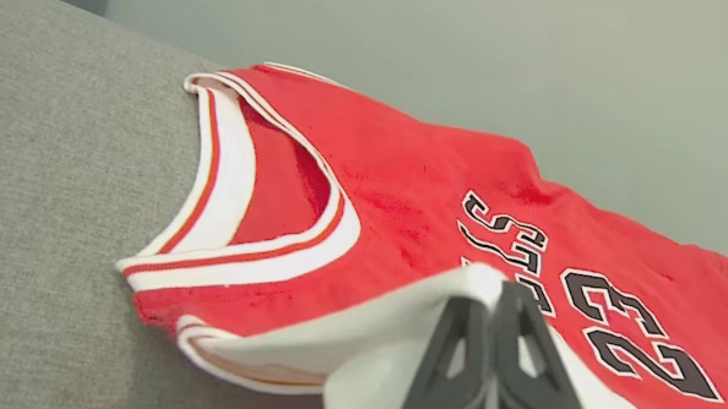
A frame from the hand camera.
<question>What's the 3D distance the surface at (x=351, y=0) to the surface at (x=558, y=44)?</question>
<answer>roughly 205 millimetres</answer>
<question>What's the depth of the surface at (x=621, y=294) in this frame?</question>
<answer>roughly 348 millimetres</answer>
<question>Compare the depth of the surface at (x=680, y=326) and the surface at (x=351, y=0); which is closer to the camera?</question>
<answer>the surface at (x=680, y=326)</answer>
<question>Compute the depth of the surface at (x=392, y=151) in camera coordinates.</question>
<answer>roughly 318 millimetres</answer>
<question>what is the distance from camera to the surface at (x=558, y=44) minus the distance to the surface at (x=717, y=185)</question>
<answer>roughly -110 millimetres</answer>
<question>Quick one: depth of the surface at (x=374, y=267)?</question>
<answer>roughly 252 millimetres</answer>
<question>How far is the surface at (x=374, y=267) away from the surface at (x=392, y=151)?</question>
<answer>roughly 86 millimetres</answer>
